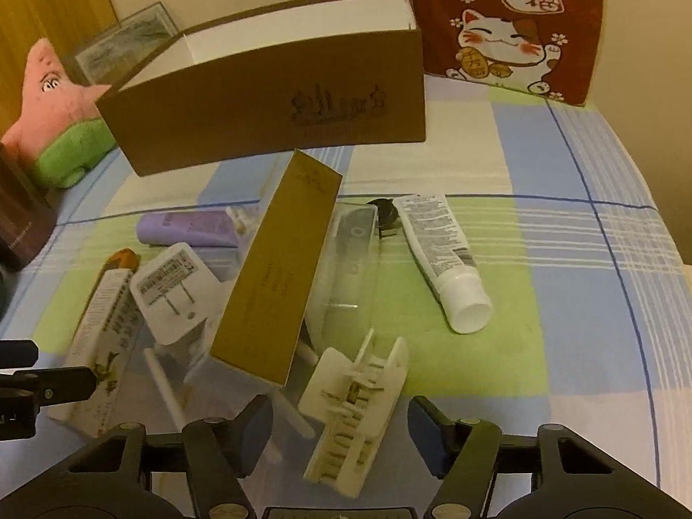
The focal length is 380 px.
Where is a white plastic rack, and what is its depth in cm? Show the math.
Position in the image: (356, 408)
Opposite edges: (305, 389), (389, 423)
Size in the image = sqrt((389 - 305)^2 + (423 - 389)^2) = 91 px
True size: about 4.1 cm
Depth = focal length * true size / size in the image = 380 * 4.1 / 91 = 17.1 cm
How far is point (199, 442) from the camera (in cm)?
8.3
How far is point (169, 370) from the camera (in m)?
0.244
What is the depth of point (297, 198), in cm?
20.3
